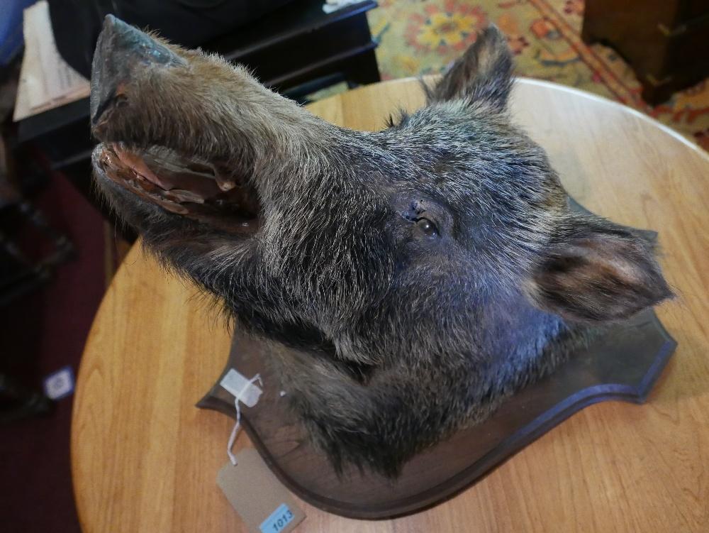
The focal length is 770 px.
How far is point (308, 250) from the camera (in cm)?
50.3
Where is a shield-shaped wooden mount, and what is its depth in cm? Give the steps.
Pixel: (466, 447)
Edges: (264, 458), (658, 376)
Size in pixels = √((658 - 264)² + (458 - 376)²) = 402 px
Real size ≈ 35.1 cm
Depth = focal length × real size / size in pixels = 770 × 35.1 / 402 = 67.2 cm
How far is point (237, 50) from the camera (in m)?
0.940
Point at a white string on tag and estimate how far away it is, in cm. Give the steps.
Pixel: (239, 416)
Edges: (229, 460), (256, 374)
Size in pixels = √((256 - 229)² + (460 - 374)²) = 90 px
Real size ≈ 8.4 cm
Depth = focal length × real size / size in pixels = 770 × 8.4 / 90 = 71.9 cm
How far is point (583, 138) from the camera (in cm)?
83.3
